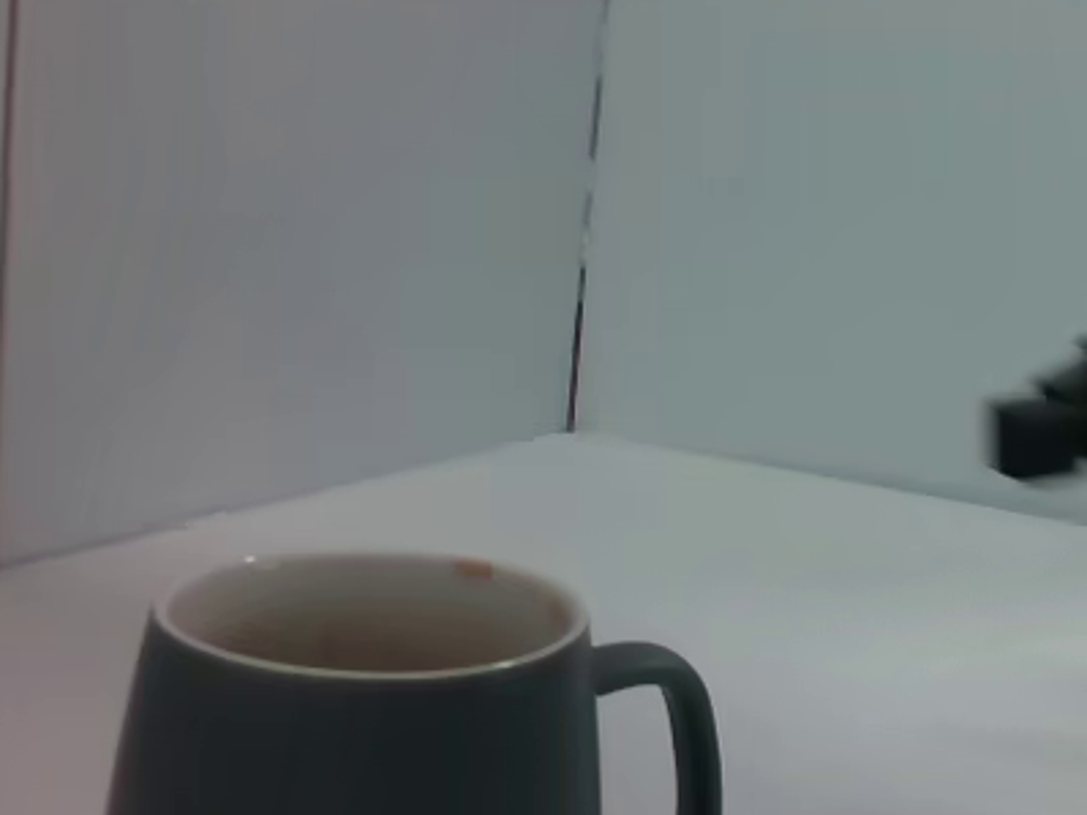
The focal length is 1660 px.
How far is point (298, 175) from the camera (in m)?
0.698
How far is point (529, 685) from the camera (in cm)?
28.5
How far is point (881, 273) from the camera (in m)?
0.852
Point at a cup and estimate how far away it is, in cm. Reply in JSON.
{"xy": [344, 783], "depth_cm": 26.8}
